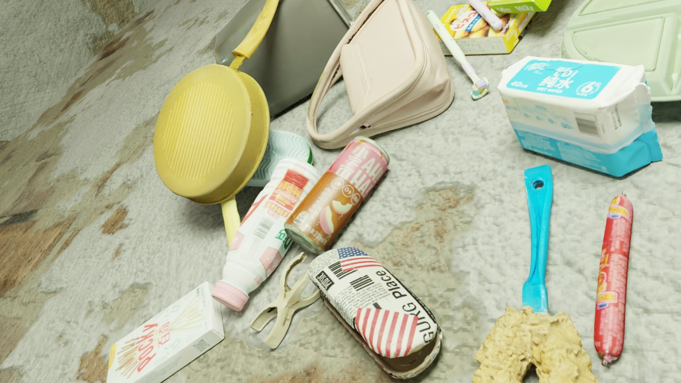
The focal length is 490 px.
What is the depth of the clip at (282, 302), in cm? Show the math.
Edge pixels: (304, 252), (272, 349)
Physical size across the line of sight ~ 10.8 cm
Size in the image = sqrt((304 - 272)**2 + (349 - 252)**2) = 102 px
Distance from the camera = focal length * physical size / size in the image = 490 * 10.8 / 102 = 51.9 cm
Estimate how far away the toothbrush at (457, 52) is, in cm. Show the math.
Edge pixels: (430, 10), (480, 98)
Physical size across the line of sight ~ 13.8 cm
Size in the image = sqrt((480 - 430)**2 + (98 - 10)**2) = 101 px
Distance from the camera = focal length * physical size / size in the image = 490 * 13.8 / 101 = 67.0 cm
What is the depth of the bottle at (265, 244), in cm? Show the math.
Edge pixels: (301, 161), (229, 308)
Physical size across the line of sight ~ 20.3 cm
Size in the image = sqrt((301 - 229)**2 + (308 - 161)**2) = 164 px
Distance from the camera = focal length * physical size / size in the image = 490 * 20.3 / 164 = 60.7 cm
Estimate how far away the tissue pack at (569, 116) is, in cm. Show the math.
Edge pixels: (506, 110), (654, 123)
Physical size across the line of sight ~ 13.8 cm
Size in the image = sqrt((654 - 506)**2 + (123 - 110)**2) = 149 px
Distance from the camera = focal length * physical size / size in the image = 490 * 13.8 / 149 = 45.4 cm
